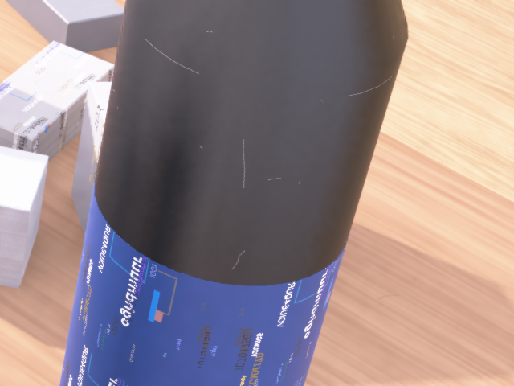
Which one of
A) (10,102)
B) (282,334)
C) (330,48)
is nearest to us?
(330,48)

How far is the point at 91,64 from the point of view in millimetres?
792

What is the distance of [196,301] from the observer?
45.6cm

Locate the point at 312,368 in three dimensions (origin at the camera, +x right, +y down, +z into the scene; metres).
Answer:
(0.025, 0.081, 0.666)

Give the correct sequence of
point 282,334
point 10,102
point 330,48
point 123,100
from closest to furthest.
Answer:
point 330,48, point 123,100, point 282,334, point 10,102

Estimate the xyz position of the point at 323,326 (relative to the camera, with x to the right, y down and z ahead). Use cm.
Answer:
(3.2, 6.4, 69.2)

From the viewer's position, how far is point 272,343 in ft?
1.555

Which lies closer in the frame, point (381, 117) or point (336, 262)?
point (381, 117)

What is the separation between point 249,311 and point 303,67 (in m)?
0.091

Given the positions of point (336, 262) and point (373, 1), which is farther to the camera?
point (336, 262)

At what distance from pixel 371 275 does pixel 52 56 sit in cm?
21.5

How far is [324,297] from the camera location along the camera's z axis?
19.02 inches

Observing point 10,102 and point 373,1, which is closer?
point 373,1

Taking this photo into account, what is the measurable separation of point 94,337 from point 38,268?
0.203 metres

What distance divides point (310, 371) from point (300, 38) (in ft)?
0.937

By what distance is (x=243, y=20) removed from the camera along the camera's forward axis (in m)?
0.407

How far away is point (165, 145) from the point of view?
432 millimetres

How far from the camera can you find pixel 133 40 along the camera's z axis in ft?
1.414

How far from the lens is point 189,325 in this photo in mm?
462

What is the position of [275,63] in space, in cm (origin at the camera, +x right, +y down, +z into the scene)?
(0.5, -3.7, 40.8)

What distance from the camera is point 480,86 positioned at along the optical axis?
9.038ft
